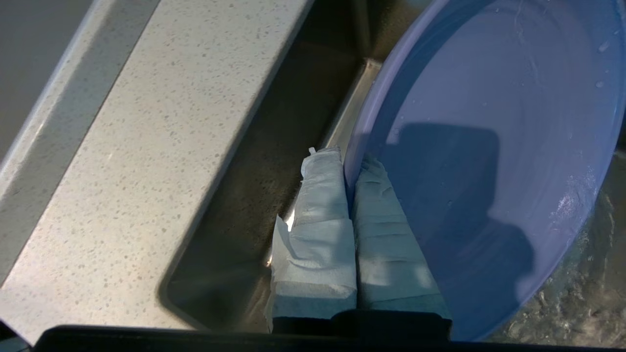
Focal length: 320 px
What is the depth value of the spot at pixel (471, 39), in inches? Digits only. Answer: 5.5
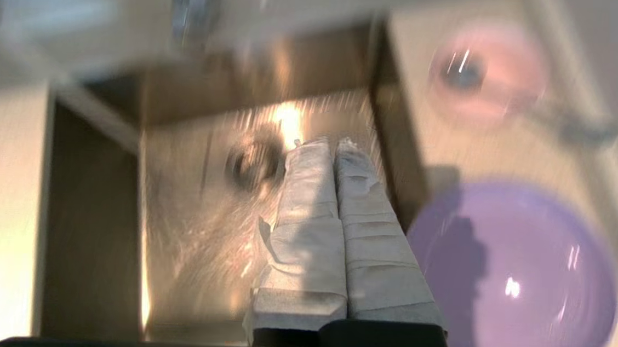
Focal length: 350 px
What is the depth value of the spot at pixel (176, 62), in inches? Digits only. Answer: 20.3
